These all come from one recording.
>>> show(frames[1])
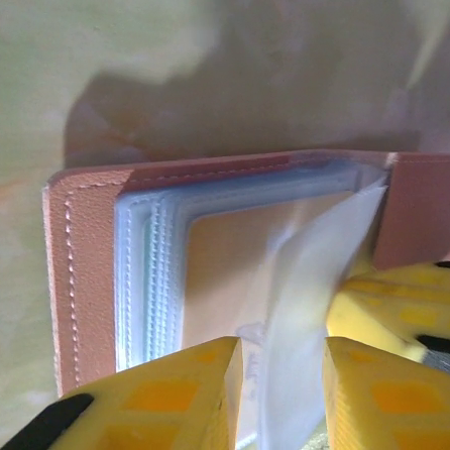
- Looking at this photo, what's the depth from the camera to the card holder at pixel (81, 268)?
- 8.1 cm.
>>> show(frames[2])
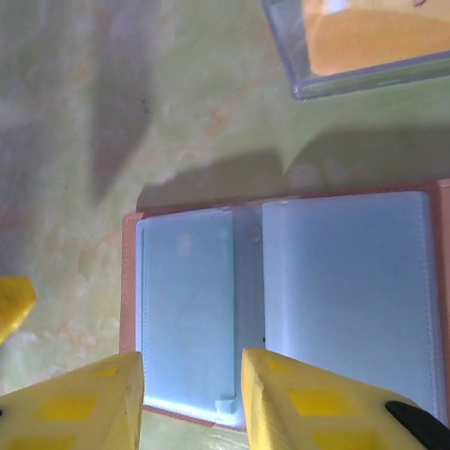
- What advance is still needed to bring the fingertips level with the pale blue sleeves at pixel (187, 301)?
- 7.4 cm.
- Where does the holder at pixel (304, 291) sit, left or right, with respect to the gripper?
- Right.
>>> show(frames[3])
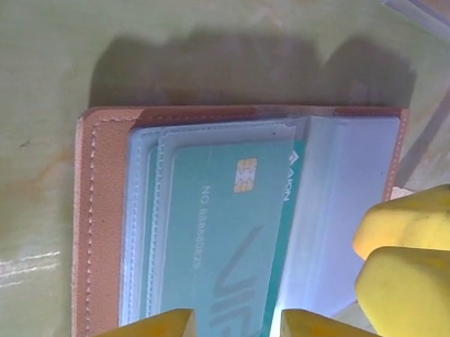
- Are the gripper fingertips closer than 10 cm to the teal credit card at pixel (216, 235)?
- Yes.
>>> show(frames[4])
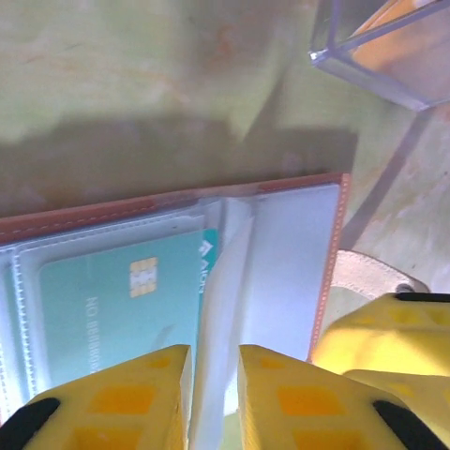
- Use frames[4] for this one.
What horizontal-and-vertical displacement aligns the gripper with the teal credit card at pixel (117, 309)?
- 2.7 cm to the left, 0.2 cm up.
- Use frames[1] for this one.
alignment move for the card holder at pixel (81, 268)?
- 4.1 cm to the left, 2.2 cm up.
